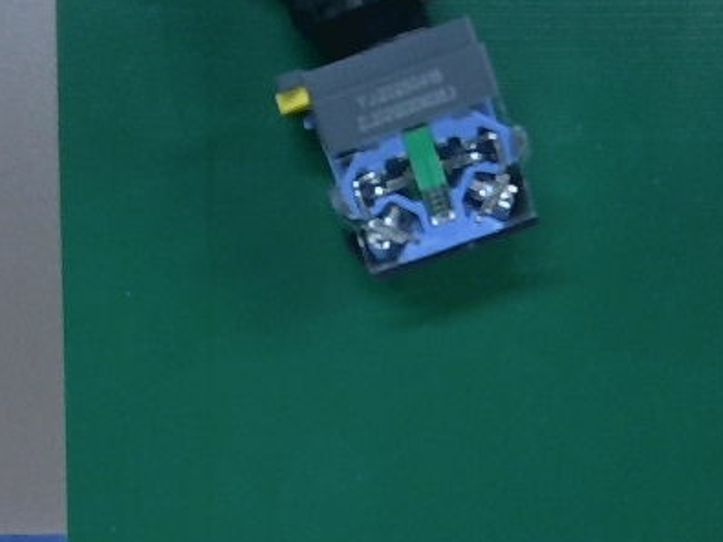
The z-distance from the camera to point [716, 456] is 185 mm.
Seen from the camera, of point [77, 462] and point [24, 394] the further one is point [24, 394].
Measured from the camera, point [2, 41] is 239 mm away.
